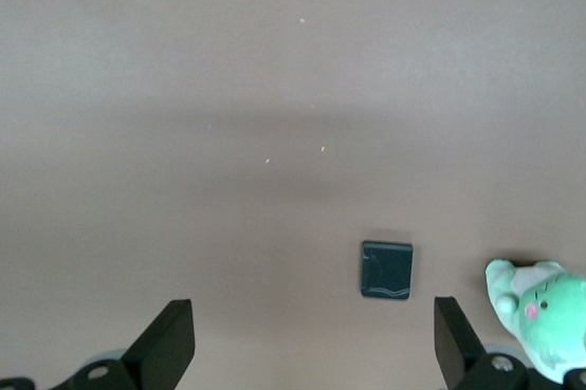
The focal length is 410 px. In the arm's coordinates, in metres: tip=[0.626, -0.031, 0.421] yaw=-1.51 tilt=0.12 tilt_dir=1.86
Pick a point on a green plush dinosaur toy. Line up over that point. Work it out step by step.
Green plush dinosaur toy: pixel (560, 317)
Going straight down, the gripper lands at: (366, 155)
Offset right in the image ≈ 0.208 m
Offset up in the image ≈ -0.147 m
Image right, in the arm's axes = (cos(yaw), sin(yaw)) = (cos(-1.51), sin(-1.51)) = (0.061, -0.998)
Image up, in the arm's axes = (-sin(yaw), cos(yaw)) = (0.998, 0.061)
Move = offset right × image right + offset up × image up = 0.208 × (0.061, -0.998) + (-0.147) × (0.998, 0.061) = (-0.134, -0.217) m
Goal = tip + move = (0.626, -0.031) + (-0.134, -0.217) = (0.492, -0.248) m
Distance to move = √((-0.134)² + (-0.217)²) = 0.255 m
Already lined up (within 0.02 m)? 0.255 ≥ 0.02, so no
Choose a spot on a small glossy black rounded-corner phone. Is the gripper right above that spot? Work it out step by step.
Small glossy black rounded-corner phone: pixel (386, 270)
Going straight down, the gripper lands at: (366, 155)
Offset right in the image ≈ 0.029 m
Offset up in the image ≈ -0.167 m
Image right, in the arm's axes = (cos(yaw), sin(yaw)) = (cos(-1.51), sin(-1.51)) = (0.061, -0.998)
Image up, in the arm's axes = (-sin(yaw), cos(yaw)) = (0.998, 0.061)
Move = offset right × image right + offset up × image up = 0.029 × (0.061, -0.998) + (-0.167) × (0.998, 0.061) = (-0.165, -0.039) m
Goal = tip + move = (0.626, -0.031) + (-0.165, -0.039) = (0.461, -0.070) m
Distance to move = √((-0.165)² + (-0.039)²) = 0.170 m
Lined up (within 0.02 m)? 0.170 ≥ 0.02, so no
